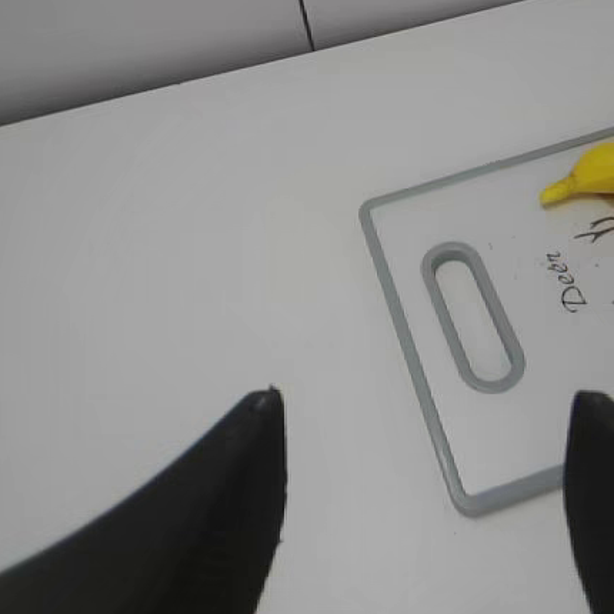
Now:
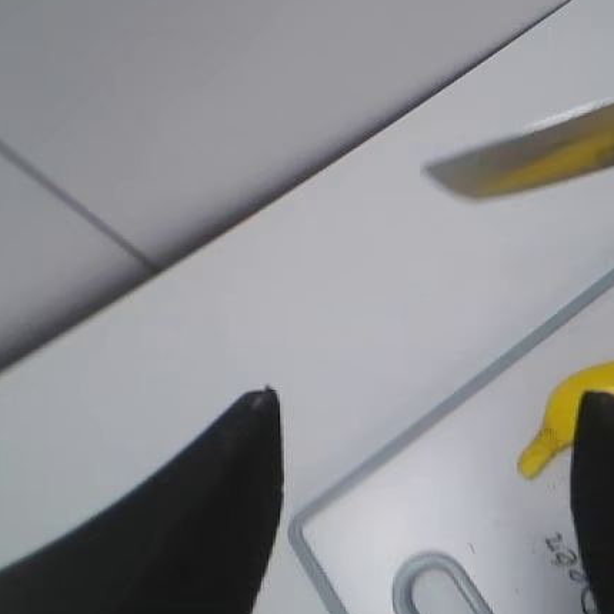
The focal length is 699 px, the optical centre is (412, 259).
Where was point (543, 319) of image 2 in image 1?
[598, 134]
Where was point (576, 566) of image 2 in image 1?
[565, 273]
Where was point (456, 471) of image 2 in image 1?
[496, 203]
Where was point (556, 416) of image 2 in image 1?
[585, 169]
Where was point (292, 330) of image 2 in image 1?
[405, 103]
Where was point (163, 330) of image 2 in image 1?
[312, 83]
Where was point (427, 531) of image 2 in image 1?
[461, 231]
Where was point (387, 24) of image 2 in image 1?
out of view
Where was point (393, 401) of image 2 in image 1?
[464, 158]
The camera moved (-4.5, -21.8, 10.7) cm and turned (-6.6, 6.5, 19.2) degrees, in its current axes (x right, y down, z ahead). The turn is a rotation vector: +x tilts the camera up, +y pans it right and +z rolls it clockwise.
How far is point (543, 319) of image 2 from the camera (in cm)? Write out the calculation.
Match in image 1: (598, 134)
Lens distortion: small
Without the rotation = (598, 134) rotated by (6.6, -6.5, -19.2) degrees = (456, 11)
Disparity in y = 11 − 319 = -308 px
Pixels from centre = 11 − 259 = -248 px
Depth = (focal length × move down − pixels from centre × move ahead) / disparity = (699 × (-21.8) − (-248) × 10.7) / (-308) = (-15238.2 − (-2653.6)) / (-308) = -12584.6 / (-308) = 40.9 cm
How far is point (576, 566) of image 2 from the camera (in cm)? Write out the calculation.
Match in image 1: (565, 273)
Lens distortion: small
Without the rotation = (565, 273) rotated by (6.6, -6.5, -19.2) degrees = (469, 157)
Disparity in y = 157 − 566 = -409 px
Pixels from centre = 157 − 259 = -102 px
Depth = (focal length × move down − pixels from centre × move ahead) / disparity = (699 × (-21.8) − (-102) × 10.7) / (-409) = (-15238.2 − (-1091.4)) / (-409) = -14146.8 / (-409) = 34.6 cm
